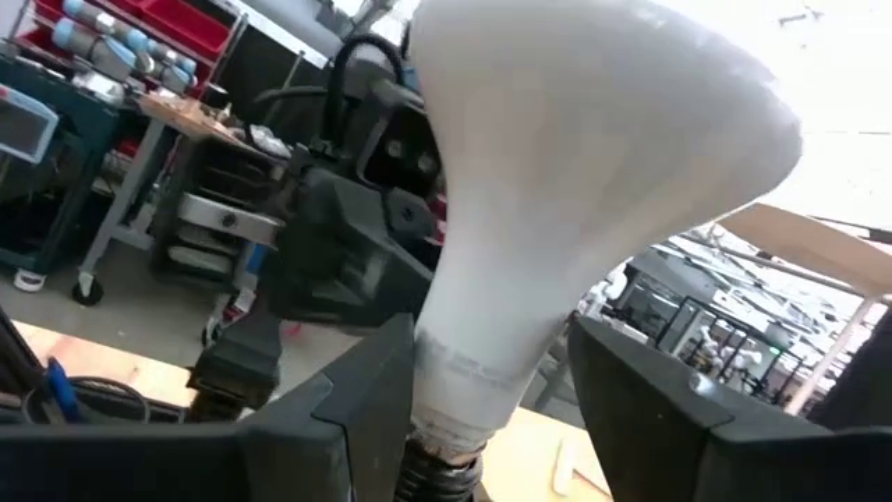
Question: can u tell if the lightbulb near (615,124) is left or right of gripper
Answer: right

